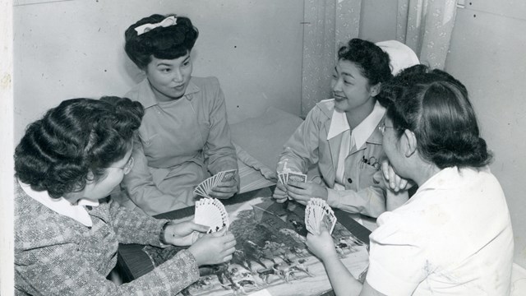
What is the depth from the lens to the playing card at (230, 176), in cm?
259.6
